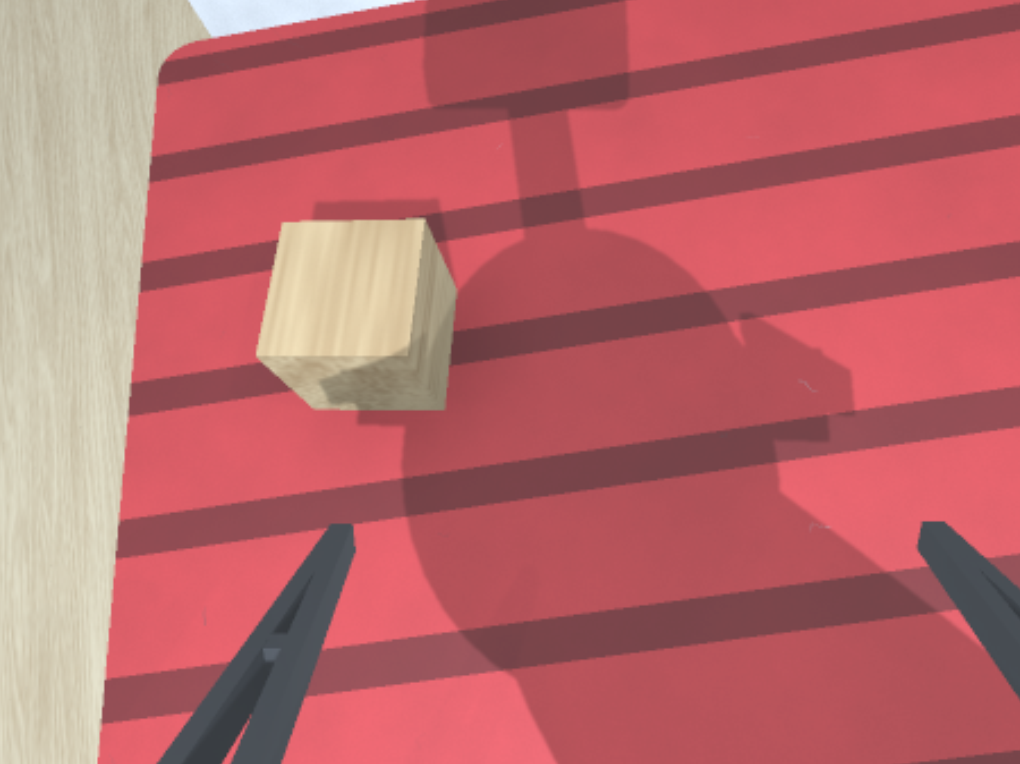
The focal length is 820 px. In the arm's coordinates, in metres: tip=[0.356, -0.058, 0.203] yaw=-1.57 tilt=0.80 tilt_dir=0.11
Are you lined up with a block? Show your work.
Block: at (359, 316)
Spot straight below the gripper: (642, 620)
Error right in the picture ~ -0.076 m
Error up in the picture ~ 0.080 m
Picture right, in the arm's axes = (cos(yaw), sin(yaw)) = (cos(-1.57), sin(-1.57)) = (0.001, -1.000)
Picture up, in the arm's axes = (-sin(yaw), cos(yaw)) = (1.000, 0.001)
Move = error right * picture right + error up * picture up = -0.076 * (0.001, -1.000) + 0.080 * (1.000, 0.001) = (0.080, 0.076) m
Target = tip + move = (0.356, -0.058) + (0.080, 0.076) = (0.436, 0.018) m
Length of the move = sqrt(0.080**2 + 0.076**2) = 0.110 m
Lined up (within 0.02 m)? 0.110 >= 0.02, so no
